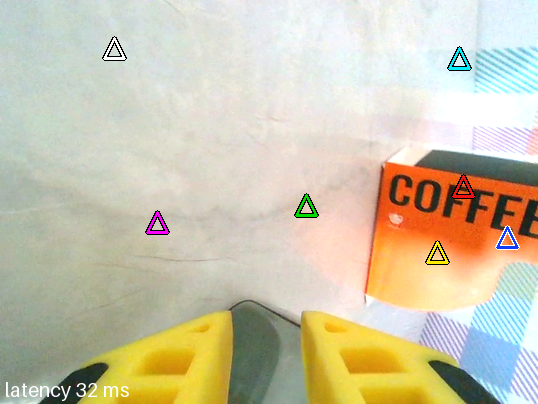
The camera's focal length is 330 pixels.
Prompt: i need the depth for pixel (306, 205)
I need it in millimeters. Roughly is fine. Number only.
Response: 159

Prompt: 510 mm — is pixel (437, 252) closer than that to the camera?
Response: Yes.

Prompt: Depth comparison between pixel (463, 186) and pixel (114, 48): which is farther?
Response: pixel (463, 186)

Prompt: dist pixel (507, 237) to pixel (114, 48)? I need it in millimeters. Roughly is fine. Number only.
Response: 222

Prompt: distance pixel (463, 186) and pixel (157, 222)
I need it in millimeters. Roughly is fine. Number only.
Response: 189

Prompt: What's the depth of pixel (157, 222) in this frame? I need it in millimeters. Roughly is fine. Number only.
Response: 93

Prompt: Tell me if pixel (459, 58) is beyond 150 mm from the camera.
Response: Yes.

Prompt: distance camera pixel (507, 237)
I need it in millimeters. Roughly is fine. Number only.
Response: 194

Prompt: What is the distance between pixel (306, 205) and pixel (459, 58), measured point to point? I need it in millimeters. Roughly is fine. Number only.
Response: 305

